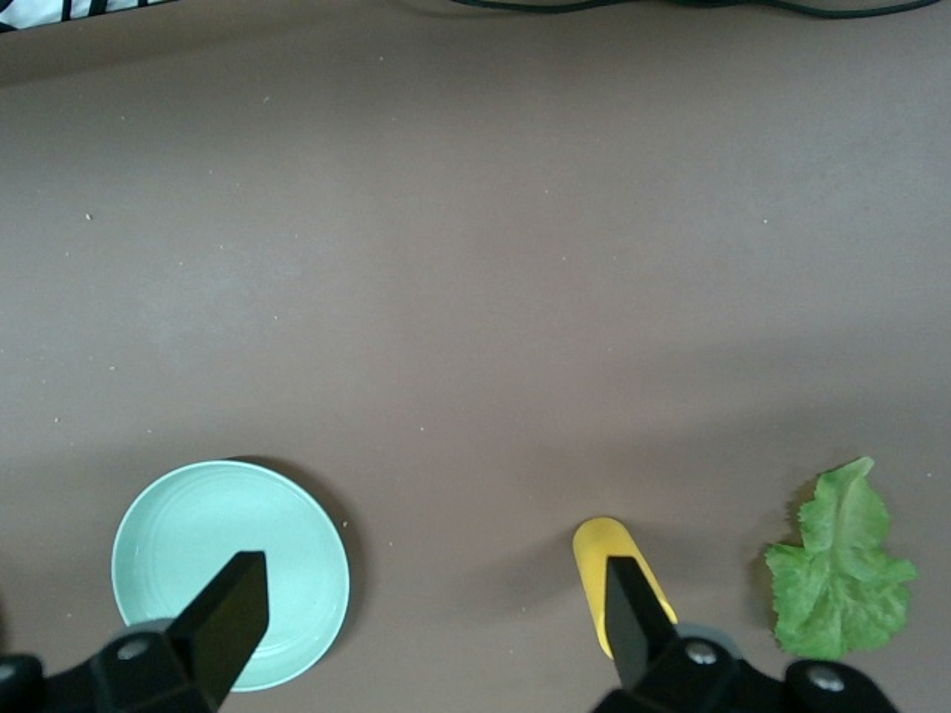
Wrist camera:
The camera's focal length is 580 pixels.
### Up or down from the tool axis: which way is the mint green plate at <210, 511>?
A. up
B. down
B.

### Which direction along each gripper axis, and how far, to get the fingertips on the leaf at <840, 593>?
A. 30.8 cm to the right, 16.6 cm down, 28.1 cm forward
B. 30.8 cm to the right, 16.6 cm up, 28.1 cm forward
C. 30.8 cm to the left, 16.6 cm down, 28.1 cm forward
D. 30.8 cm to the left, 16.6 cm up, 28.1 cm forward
A.

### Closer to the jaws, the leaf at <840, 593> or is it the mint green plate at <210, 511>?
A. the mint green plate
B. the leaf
A.

